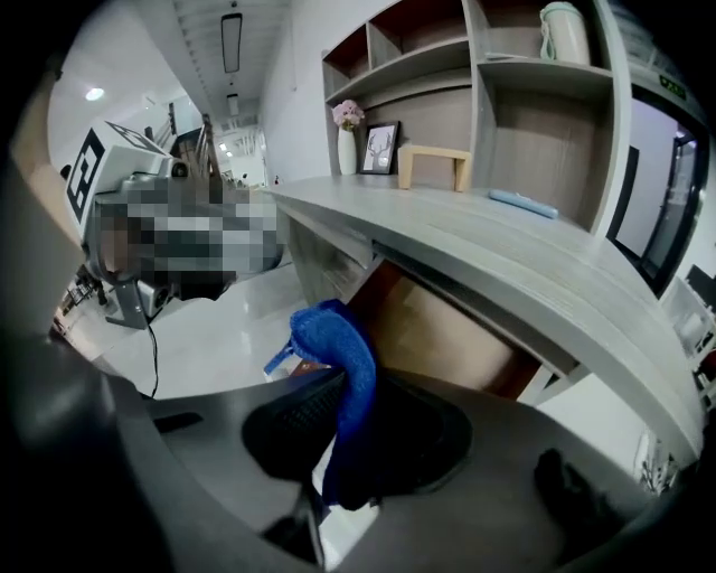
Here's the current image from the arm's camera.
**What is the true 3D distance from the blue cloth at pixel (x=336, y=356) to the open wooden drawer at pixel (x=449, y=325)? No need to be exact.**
approx 5 inches

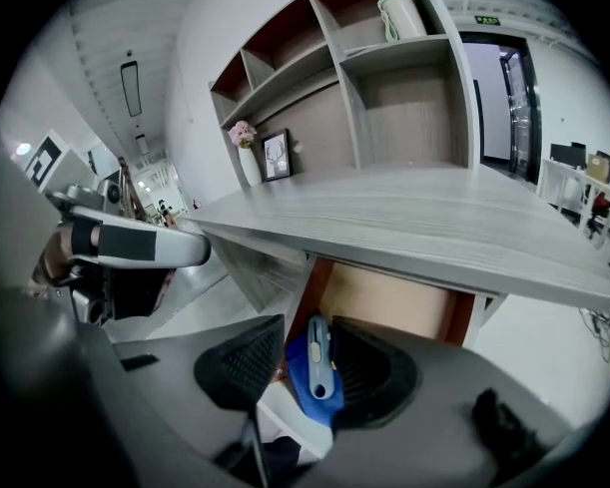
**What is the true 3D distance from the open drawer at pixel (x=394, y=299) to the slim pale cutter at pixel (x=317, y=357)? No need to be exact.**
approx 5 inches

